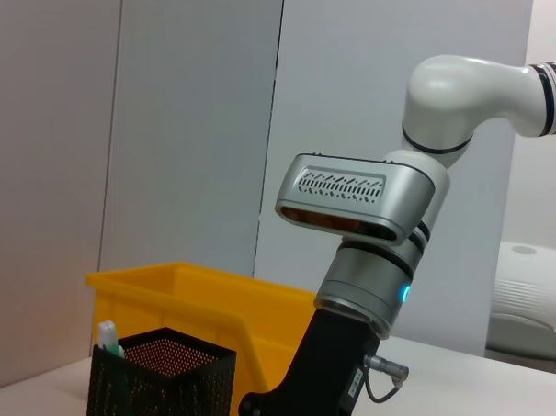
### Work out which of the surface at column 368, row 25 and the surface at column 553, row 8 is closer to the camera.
surface at column 368, row 25

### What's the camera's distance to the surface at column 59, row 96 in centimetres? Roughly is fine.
57

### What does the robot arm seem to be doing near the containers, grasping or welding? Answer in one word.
Grasping

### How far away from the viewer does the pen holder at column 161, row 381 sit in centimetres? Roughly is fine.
34

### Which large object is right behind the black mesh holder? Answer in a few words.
A yellow plastic bin

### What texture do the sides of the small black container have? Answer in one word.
Mesh

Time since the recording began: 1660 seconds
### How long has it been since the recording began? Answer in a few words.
1660 seconds

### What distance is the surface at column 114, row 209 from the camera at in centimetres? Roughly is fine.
66

